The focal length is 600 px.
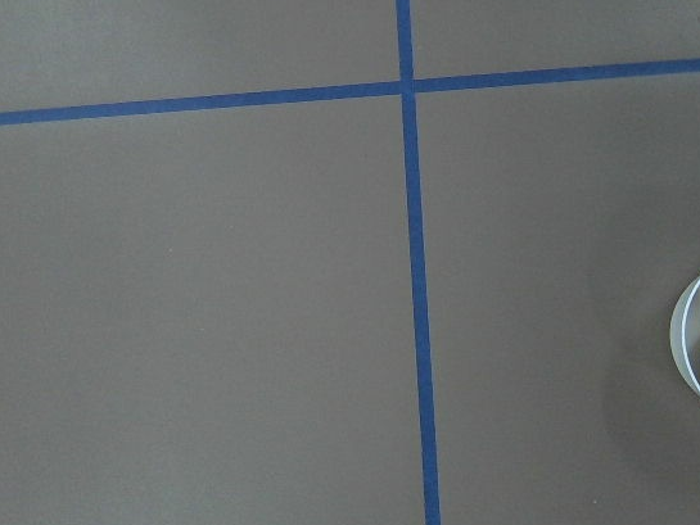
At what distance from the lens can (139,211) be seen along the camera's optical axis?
44.8cm

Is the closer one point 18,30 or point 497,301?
point 497,301

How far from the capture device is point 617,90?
0.42 m

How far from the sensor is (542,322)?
1.358 feet

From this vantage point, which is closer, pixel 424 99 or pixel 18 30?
pixel 424 99

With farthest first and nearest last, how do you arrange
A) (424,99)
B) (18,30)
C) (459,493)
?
(18,30)
(424,99)
(459,493)

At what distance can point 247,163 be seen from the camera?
445mm

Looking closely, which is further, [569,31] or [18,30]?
[18,30]

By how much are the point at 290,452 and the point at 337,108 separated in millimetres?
252

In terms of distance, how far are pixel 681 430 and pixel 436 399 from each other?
164 mm

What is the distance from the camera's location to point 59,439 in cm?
43.7

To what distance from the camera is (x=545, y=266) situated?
0.42 m

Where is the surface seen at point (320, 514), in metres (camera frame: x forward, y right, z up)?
(0.414, -0.021, -0.176)

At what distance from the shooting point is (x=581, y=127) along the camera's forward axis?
42.5 centimetres

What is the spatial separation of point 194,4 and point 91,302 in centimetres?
24.1

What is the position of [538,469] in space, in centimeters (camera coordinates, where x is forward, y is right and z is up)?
(40.5, 12.9, -14.1)

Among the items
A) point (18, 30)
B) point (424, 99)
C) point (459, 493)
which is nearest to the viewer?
point (459, 493)

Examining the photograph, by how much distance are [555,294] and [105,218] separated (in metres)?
0.33

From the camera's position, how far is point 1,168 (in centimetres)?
46.2

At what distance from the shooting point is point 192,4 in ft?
1.51

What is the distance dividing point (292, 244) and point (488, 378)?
0.17 metres

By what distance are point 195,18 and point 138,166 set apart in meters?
0.12

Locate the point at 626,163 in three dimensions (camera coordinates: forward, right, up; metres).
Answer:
(0.420, 0.194, 0.069)
